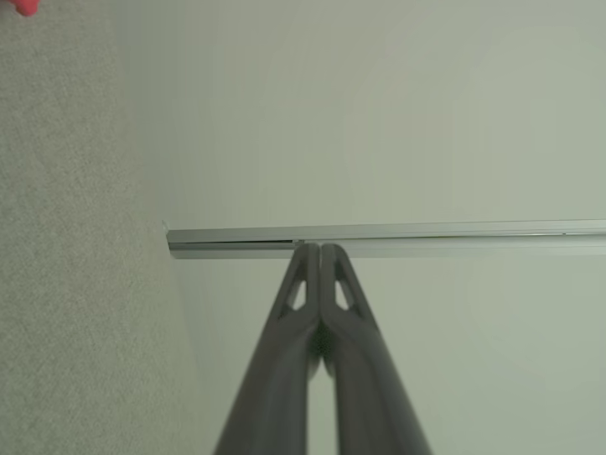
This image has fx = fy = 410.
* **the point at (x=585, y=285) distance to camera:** 76.2 cm
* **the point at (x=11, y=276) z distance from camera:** 20.3 cm
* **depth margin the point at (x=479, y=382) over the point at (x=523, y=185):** 18.7 cm
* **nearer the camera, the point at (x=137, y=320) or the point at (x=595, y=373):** the point at (x=137, y=320)
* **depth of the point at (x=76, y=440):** 24.3 cm
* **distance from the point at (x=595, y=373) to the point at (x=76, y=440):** 99.1 cm
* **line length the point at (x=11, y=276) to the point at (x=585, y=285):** 89.4 cm
